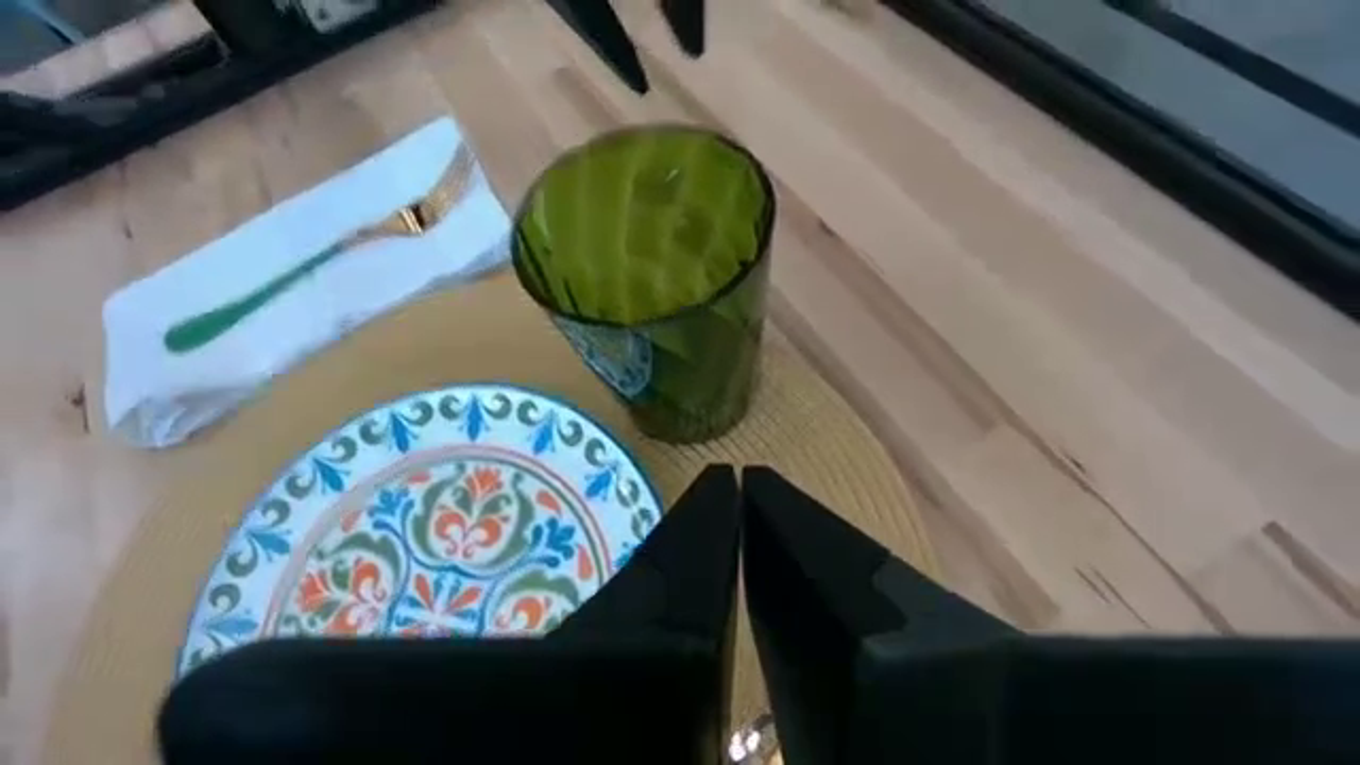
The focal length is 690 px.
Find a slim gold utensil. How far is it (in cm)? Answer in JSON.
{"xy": [421, 213], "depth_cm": 40.1}
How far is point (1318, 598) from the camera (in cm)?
24.7
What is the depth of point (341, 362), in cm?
36.0
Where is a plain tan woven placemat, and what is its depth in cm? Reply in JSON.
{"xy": [474, 332], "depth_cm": 35.9}
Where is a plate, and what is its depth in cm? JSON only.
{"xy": [455, 519], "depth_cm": 30.7}
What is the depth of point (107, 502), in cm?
34.7
